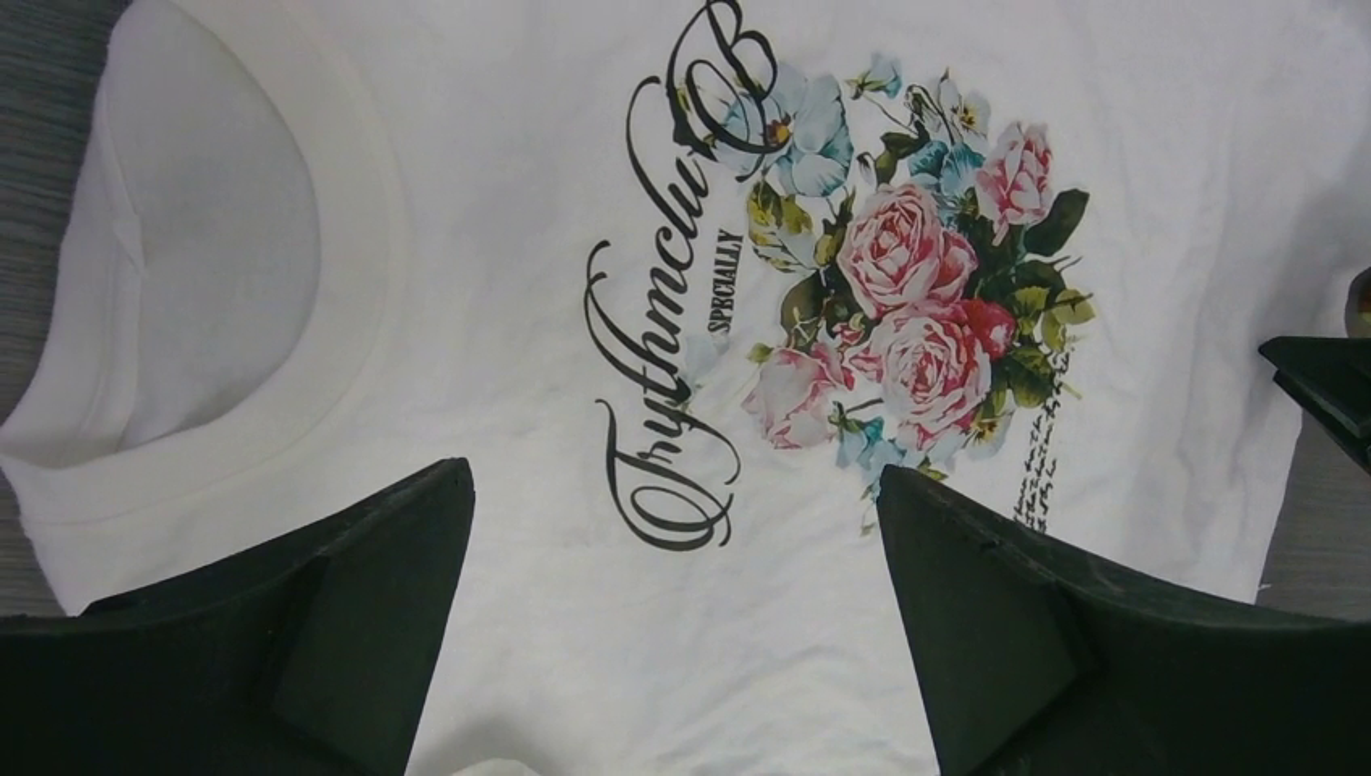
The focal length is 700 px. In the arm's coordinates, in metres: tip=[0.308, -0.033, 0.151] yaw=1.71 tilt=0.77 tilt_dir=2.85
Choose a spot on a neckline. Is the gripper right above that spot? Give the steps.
Neckline: pixel (112, 485)
Spot straight below the gripper: (544, 376)
Offset right in the picture ≈ -0.140 m
Offset up in the picture ≈ -0.027 m
Picture right, in the arm's axes = (cos(yaw), sin(yaw)) = (cos(1.71), sin(1.71)) = (-0.139, 0.990)
Picture up, in the arm's axes = (-sin(yaw), cos(yaw)) = (-0.990, -0.139)
Move = offset right · picture right + offset up · picture up = -0.140 · (-0.139, 0.990) + (-0.027) · (-0.990, -0.139) = (0.046, -0.135) m
Goal = tip + move = (0.308, -0.033) + (0.046, -0.135) = (0.354, -0.168) m
Length of the move = √(0.046² + (-0.135)²) = 0.143 m
Lined up (within 0.02 m)? 0.143 ≥ 0.02, so no
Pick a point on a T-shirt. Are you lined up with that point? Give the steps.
T-shirt: pixel (702, 254)
Spot straight below the gripper: (544, 376)
Offset right in the picture ≈ 0.066 m
Offset up in the picture ≈ 0.046 m
Picture right, in the arm's axes = (cos(yaw), sin(yaw)) = (cos(1.71), sin(1.71)) = (-0.139, 0.990)
Picture up, in the arm's axes = (-sin(yaw), cos(yaw)) = (-0.990, -0.139)
Move = offset right · picture right + offset up · picture up = 0.066 · (-0.139, 0.990) + 0.046 · (-0.990, -0.139) = (-0.055, 0.059) m
Goal = tip + move = (0.308, -0.033) + (-0.055, 0.059) = (0.253, 0.026) m
Length of the move = √((-0.055)² + 0.059²) = 0.081 m
Lined up (within 0.02 m)? 0.081 ≥ 0.02, so no
